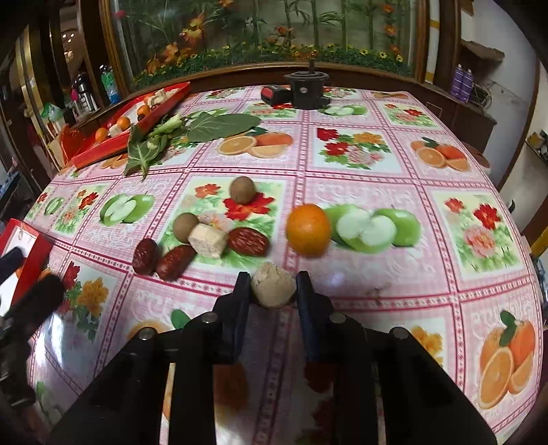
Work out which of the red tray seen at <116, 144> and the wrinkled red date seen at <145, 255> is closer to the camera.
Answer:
the wrinkled red date
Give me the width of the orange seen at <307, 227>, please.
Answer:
2.8 cm
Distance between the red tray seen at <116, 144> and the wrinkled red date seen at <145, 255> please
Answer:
26.1 cm
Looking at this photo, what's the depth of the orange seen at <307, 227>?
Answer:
12.1 cm
